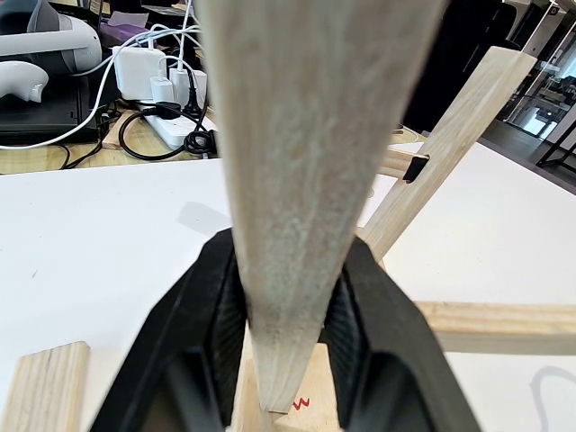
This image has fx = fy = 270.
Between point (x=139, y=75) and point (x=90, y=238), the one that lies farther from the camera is point (x=139, y=75).
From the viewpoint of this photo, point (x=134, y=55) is forty-three centimetres away.
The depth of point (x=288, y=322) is seven centimetres.
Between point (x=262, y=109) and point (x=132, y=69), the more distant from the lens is point (x=132, y=69).
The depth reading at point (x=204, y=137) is forty-two centimetres.
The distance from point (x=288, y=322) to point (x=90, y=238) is twenty-seven centimetres.
